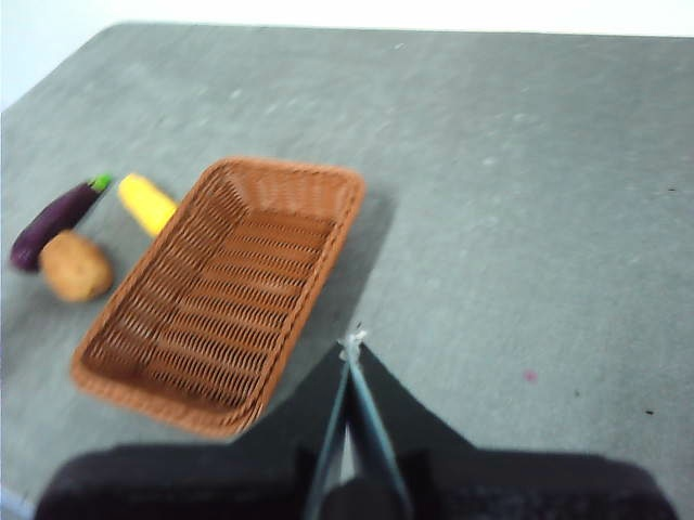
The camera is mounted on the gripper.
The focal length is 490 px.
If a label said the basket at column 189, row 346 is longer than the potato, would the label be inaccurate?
no
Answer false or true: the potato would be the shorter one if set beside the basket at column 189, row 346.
true
